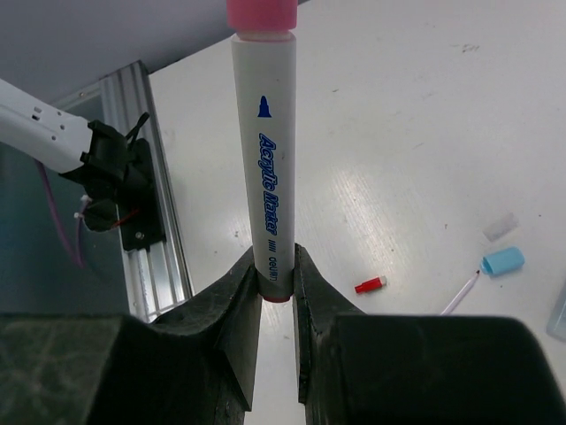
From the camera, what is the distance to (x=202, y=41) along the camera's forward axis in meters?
0.708

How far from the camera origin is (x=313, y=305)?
0.275ft

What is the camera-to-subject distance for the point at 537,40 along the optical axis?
0.520m

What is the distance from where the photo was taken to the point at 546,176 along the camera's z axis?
0.447m

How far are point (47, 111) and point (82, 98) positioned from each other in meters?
0.344

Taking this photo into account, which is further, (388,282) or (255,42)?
(388,282)

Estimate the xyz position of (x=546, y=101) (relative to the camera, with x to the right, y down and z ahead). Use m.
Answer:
(0.360, -0.153, 0.483)

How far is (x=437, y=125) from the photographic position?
50.7 centimetres

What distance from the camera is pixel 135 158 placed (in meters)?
0.589

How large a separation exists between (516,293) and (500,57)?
35.3cm

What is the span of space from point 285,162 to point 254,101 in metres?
0.018

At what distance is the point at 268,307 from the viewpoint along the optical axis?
47.1 centimetres

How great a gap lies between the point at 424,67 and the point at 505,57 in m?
0.117

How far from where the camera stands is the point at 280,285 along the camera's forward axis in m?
0.122

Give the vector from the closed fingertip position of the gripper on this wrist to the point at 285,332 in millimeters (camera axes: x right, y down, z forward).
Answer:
(-1, 140, 305)

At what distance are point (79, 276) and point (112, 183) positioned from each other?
7.38 inches

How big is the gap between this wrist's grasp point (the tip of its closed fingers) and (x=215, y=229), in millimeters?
397

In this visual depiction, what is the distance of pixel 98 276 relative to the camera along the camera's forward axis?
1.788ft

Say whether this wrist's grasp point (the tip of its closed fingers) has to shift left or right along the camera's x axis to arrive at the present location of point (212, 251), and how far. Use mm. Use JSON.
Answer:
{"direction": "left", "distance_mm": 110}

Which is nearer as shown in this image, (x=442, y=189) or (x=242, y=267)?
(x=242, y=267)

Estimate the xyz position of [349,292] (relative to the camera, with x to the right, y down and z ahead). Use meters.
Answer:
(0.078, 0.106, 0.453)

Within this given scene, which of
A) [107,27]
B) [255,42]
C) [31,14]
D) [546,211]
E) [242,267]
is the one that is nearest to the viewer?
[255,42]

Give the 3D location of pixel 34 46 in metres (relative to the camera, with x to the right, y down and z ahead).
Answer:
(-0.454, -0.291, 0.610)

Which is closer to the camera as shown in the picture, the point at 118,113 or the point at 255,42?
the point at 255,42

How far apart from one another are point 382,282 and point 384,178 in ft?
0.487

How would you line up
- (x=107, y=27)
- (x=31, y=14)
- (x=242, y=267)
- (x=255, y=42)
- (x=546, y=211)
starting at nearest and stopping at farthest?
1. (x=255, y=42)
2. (x=242, y=267)
3. (x=546, y=211)
4. (x=31, y=14)
5. (x=107, y=27)

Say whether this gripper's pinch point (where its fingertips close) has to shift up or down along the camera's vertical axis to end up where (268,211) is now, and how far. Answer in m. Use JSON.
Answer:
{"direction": "up", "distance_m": 0.018}
